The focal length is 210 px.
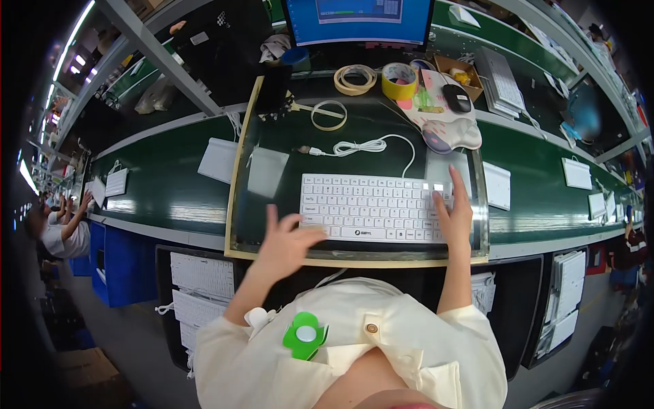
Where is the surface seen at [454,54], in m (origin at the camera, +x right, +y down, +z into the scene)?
(0.458, -0.601, 0.569)

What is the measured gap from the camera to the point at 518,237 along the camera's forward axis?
18.34 inches

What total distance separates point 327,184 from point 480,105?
0.628 metres

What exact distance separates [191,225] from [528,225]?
3.539ft

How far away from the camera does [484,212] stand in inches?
15.53

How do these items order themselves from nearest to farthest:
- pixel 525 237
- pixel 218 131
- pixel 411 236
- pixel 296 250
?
pixel 296 250 → pixel 411 236 → pixel 525 237 → pixel 218 131

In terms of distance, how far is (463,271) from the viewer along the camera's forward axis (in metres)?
0.328

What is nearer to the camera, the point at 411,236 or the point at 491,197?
the point at 411,236

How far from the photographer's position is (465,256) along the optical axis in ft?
1.079

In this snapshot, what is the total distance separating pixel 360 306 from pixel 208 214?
0.509 metres

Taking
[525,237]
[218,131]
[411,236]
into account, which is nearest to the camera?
[411,236]

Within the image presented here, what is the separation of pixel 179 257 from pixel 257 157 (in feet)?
1.496

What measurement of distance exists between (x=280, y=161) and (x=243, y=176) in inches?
4.45

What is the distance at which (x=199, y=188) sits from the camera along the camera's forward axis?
1416 millimetres

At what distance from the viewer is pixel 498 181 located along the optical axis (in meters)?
0.491

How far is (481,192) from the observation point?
15.88 inches

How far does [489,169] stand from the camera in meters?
0.488

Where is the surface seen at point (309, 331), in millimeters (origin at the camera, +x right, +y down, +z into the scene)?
(-36, 152, 225)

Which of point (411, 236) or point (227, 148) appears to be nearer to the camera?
point (411, 236)

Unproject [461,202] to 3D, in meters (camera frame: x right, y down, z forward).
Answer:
(0.214, -0.009, 0.322)

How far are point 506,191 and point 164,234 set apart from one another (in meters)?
1.119

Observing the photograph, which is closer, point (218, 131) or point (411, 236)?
point (411, 236)

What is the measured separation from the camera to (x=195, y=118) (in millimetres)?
614
